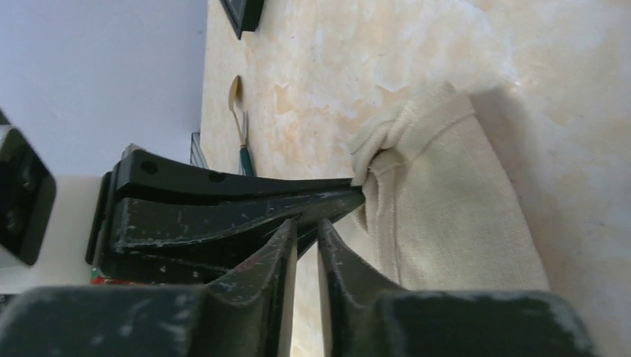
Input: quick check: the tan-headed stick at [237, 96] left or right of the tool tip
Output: To reach the tan-headed stick at [237, 96], the hand has to go left.
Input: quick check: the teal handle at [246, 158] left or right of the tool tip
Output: To reach the teal handle at [246, 158], the hand has to go left.
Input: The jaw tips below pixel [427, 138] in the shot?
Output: Yes.
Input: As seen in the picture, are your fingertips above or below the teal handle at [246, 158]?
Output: In the picture, the fingertips are below the teal handle at [246, 158].
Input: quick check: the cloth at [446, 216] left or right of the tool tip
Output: To reach the cloth at [446, 216], the hand has to go right.
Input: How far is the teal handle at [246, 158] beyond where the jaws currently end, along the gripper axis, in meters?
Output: The along-axis distance from the fingertips to the teal handle at [246, 158] works out to 0.194 meters.
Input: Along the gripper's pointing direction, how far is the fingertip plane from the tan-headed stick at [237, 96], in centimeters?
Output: The forward offset of the tan-headed stick at [237, 96] from the gripper's fingertips along the gripper's axis is 28.0 centimeters.
